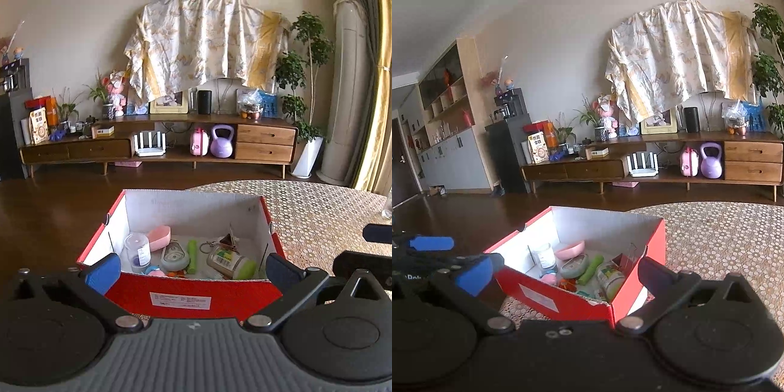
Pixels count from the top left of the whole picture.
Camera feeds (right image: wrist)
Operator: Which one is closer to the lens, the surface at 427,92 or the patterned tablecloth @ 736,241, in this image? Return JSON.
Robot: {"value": "patterned tablecloth @ 736,241"}
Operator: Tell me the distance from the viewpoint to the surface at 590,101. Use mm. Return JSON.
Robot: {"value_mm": 2073}
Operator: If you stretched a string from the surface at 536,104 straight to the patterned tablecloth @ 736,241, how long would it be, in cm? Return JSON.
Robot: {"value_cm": 246.1}
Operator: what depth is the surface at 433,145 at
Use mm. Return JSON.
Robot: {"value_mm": 3363}
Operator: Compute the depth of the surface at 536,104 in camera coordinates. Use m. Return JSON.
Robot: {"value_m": 2.392}
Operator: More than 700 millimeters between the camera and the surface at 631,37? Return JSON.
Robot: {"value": true}
